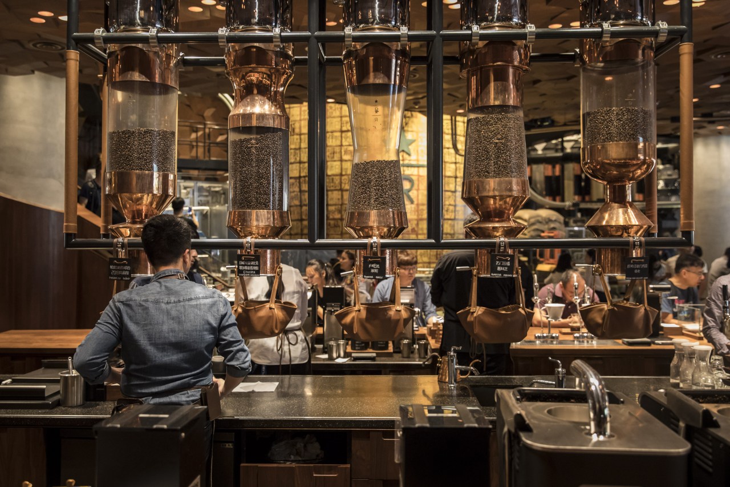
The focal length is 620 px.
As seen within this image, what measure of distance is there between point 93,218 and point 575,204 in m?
8.61

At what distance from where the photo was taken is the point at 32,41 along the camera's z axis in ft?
19.9

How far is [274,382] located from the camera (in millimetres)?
3068

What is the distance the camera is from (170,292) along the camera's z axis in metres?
2.20

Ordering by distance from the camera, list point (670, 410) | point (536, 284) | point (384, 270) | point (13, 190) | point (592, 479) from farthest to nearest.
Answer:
point (13, 190)
point (536, 284)
point (384, 270)
point (670, 410)
point (592, 479)

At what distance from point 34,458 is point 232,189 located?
5.68 feet

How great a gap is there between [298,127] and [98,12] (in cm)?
399

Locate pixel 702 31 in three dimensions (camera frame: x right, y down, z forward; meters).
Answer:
(3.25, -2.04, 5.94)

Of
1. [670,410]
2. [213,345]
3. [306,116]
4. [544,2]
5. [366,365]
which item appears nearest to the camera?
[670,410]

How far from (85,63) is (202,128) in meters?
4.73

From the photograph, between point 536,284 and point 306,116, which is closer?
point 536,284

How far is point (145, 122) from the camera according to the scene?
1735 mm

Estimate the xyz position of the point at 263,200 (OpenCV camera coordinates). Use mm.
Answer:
(-282, -119, 1710)

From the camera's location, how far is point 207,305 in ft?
7.28

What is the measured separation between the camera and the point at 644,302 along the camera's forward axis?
176cm

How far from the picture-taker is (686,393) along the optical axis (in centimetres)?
146

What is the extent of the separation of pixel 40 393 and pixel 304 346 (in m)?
1.96

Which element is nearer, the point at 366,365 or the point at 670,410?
the point at 670,410

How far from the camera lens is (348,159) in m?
9.13

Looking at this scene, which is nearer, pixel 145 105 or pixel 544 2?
pixel 145 105

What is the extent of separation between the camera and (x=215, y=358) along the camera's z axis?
292cm

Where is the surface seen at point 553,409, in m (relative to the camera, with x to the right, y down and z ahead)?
(0.40, 0.35, 1.31)

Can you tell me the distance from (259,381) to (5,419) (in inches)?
43.7
